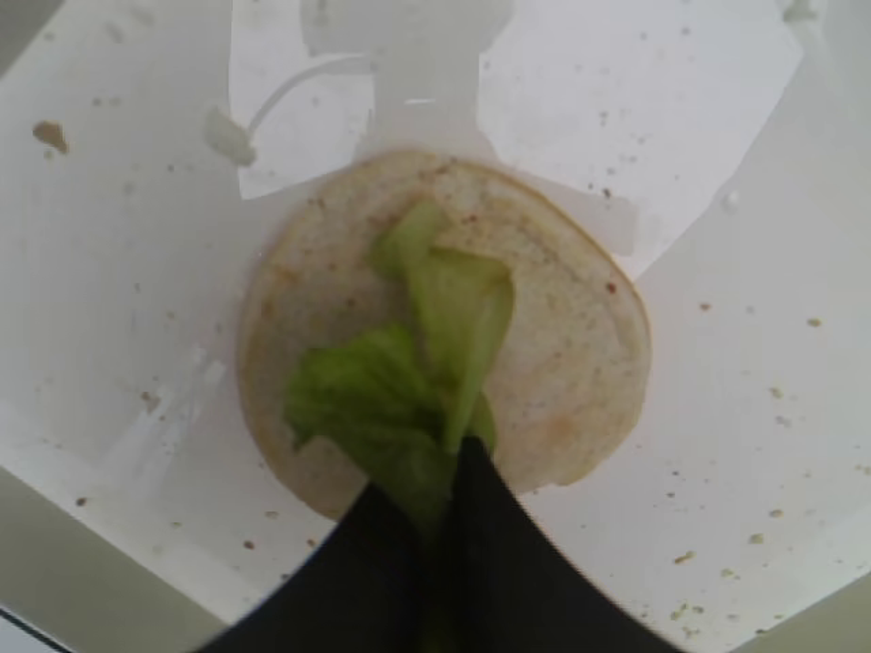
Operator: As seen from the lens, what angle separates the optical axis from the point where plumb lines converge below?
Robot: Approximately 25 deg.
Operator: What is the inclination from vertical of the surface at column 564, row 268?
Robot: Approximately 85 deg.
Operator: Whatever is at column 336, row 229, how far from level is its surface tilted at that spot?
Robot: Approximately 25 deg.
